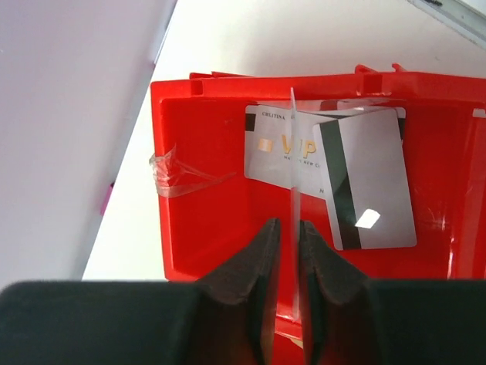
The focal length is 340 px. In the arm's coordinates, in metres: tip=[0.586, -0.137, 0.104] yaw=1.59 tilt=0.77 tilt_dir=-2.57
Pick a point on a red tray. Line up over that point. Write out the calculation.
Red tray: pixel (202, 139)
Spot straight below the gripper: (342, 188)
Offset right in the picture ~ -0.076 m
Offset up in the picture ~ 0.031 m
Picture right, in the arm's axes = (cos(yaw), sin(yaw)) = (cos(1.59), sin(1.59)) = (-0.019, 1.000)
Picture up, in the arm's axes = (-sin(yaw), cos(yaw)) = (-1.000, -0.019)
Move = offset right * picture right + offset up * picture up = -0.076 * (-0.019, 1.000) + 0.031 * (-1.000, -0.019) = (-0.030, -0.077) m
Target = tip + move = (0.586, -0.137) + (-0.030, -0.077) = (0.556, -0.214) m
Length of the move = sqrt((-0.030)**2 + (-0.077)**2) = 0.083 m
Lined up before the move (within 0.02 m)? 0.083 >= 0.02, so no
